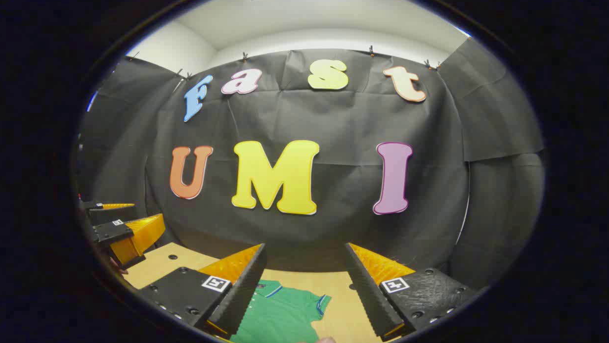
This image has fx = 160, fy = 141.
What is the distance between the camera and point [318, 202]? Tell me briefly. Maybe 56.2 cm.
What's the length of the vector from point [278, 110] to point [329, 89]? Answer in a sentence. That's roughly 28.1 cm.
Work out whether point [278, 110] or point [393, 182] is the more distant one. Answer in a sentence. Point [278, 110] is the farther one.
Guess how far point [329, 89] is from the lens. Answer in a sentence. The depth is 67.4 cm.
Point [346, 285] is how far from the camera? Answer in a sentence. It's 48.1 cm away.
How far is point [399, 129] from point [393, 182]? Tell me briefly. Around 27.8 cm, point to point.
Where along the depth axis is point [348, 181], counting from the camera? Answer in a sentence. It's about 55.8 cm away.
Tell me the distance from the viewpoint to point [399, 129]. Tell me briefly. 58.4 cm or so.
